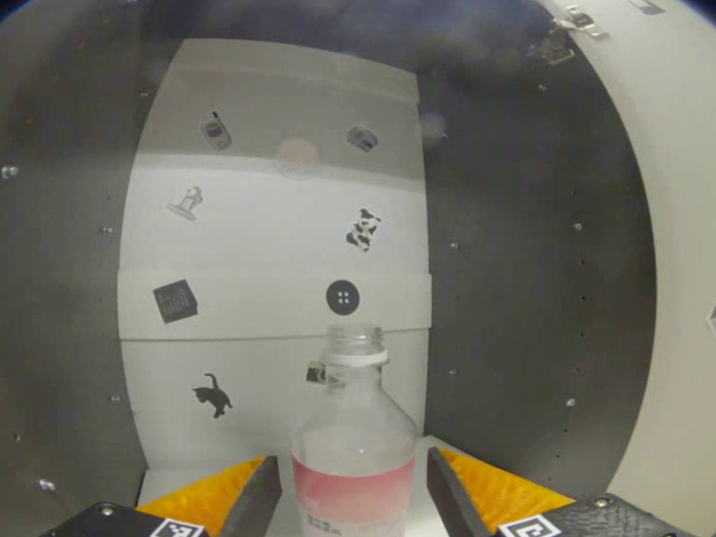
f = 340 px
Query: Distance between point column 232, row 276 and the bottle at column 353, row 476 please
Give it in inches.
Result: approx. 9.8 in
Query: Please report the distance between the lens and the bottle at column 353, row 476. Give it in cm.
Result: approx. 11.0 cm
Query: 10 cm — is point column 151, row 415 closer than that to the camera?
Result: no
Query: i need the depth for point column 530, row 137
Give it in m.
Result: approx. 0.262 m
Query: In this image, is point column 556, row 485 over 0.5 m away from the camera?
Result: no
